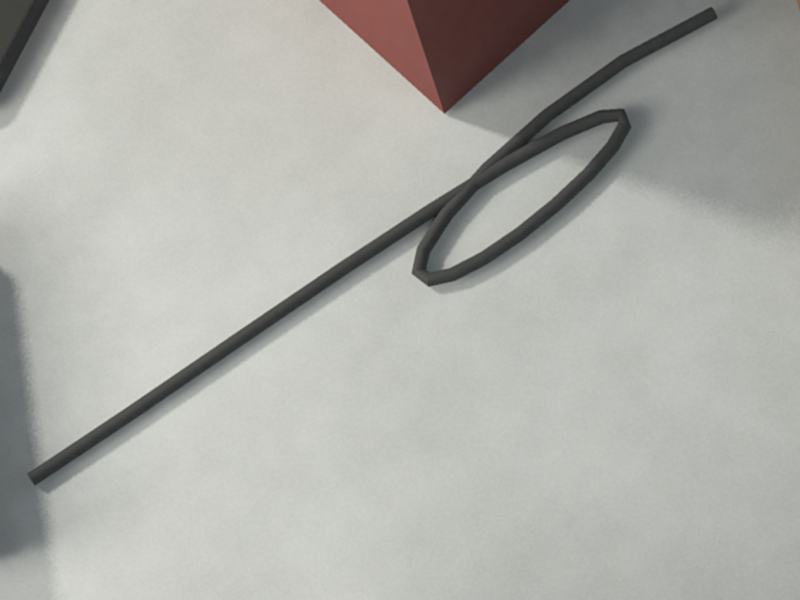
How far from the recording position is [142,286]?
813mm

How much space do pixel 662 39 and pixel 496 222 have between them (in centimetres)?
7.9

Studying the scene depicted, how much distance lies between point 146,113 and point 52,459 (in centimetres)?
12.2

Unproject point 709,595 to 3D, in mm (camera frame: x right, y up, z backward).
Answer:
(89, -85, -744)

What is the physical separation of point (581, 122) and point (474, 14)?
0.164 ft

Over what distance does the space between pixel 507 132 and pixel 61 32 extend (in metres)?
0.156

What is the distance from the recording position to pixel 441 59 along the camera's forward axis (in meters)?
0.791

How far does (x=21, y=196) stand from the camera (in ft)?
2.731

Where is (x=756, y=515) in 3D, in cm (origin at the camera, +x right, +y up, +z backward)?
(10.4, -6.3, -75.1)

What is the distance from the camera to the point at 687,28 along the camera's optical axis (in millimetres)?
812

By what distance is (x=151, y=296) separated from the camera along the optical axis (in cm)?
81.1

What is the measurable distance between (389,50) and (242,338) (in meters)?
0.103

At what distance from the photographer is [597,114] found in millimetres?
805

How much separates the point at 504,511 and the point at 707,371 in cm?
7.4

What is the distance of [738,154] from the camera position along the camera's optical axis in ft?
2.612

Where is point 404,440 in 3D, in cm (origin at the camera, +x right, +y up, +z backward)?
(0.1, -4.2, -77.8)

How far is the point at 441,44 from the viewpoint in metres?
0.784

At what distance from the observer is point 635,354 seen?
77.6cm
